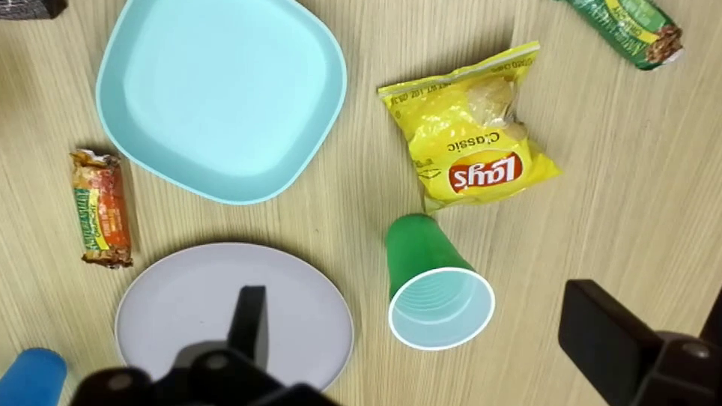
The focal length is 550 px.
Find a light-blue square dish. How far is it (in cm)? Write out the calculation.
Location: (222, 79)
Edges: (115, 26), (323, 139)
Size in the image = sqrt((323 - 115)^2 + (139 - 26)^2) = 237 px
Actual size ≈ 18.7 cm
Depth = focal length * actual size / size in the image = 550 * 18.7 / 237 = 43.4 cm
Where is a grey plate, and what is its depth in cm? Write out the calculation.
Location: (175, 311)
Edges: (119, 307), (351, 320)
Size in the image = sqrt((351 - 119)^2 + (320 - 307)^2) = 232 px
Actual size ≈ 25.4 cm
Depth = focal length * actual size / size in the image = 550 * 25.4 / 232 = 60.2 cm
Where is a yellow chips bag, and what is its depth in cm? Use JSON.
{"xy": [478, 159], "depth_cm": 47.4}
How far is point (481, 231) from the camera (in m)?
0.57
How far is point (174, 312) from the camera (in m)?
0.60
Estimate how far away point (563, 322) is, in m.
0.16
